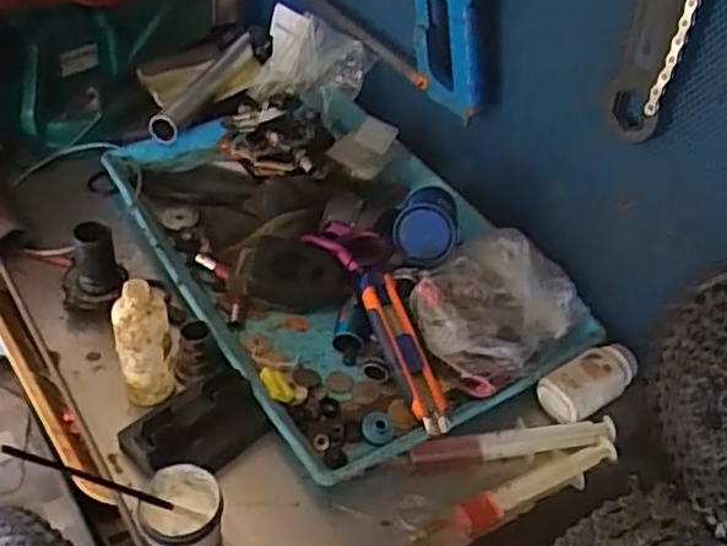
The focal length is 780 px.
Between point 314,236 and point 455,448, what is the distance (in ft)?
0.76

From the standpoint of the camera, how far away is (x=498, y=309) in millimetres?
646

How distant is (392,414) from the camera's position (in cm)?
61.4

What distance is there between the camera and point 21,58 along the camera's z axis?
2.518 ft

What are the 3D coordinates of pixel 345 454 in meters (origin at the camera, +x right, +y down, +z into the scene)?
(-0.014, 0.140, 0.601)

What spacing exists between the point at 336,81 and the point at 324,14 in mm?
108

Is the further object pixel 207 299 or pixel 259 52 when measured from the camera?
pixel 259 52

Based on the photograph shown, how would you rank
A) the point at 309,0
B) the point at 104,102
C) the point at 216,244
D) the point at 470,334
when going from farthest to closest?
the point at 309,0, the point at 104,102, the point at 216,244, the point at 470,334

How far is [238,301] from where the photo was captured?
0.69 meters

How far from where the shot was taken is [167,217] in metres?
0.78

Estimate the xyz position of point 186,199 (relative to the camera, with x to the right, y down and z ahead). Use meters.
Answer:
(-0.182, -0.076, 0.798)

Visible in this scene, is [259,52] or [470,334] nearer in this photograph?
[470,334]

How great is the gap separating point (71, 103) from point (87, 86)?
25 mm

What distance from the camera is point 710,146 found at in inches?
21.50

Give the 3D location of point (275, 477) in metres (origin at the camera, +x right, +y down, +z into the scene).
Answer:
(-0.066, 0.154, 0.584)

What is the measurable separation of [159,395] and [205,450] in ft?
0.21

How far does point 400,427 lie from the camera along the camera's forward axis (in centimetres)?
60.9

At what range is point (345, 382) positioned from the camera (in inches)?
25.90

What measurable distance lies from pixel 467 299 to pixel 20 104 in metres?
0.51

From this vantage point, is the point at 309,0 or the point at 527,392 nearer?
the point at 527,392

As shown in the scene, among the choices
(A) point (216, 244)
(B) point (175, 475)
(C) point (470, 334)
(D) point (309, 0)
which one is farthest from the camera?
(D) point (309, 0)

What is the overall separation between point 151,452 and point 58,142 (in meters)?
0.42

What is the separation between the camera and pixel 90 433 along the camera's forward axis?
617 mm
